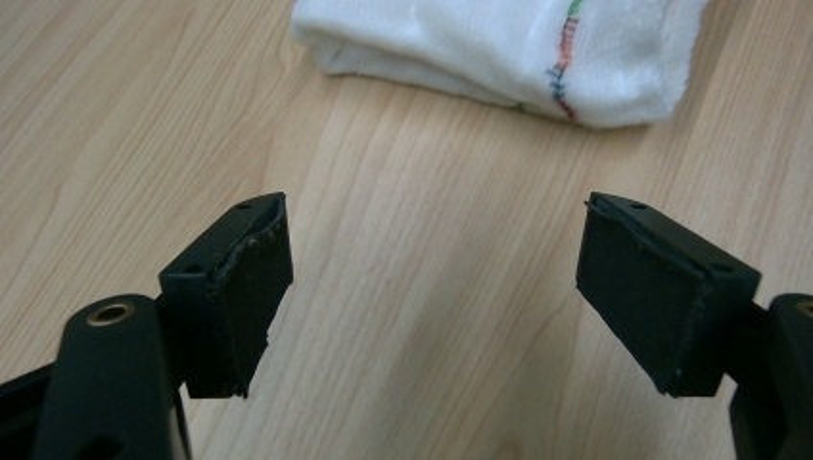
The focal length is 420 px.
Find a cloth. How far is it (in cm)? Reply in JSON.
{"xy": [580, 62], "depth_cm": 13.0}
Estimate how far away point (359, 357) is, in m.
0.136
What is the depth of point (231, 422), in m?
0.138
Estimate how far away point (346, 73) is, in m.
0.182
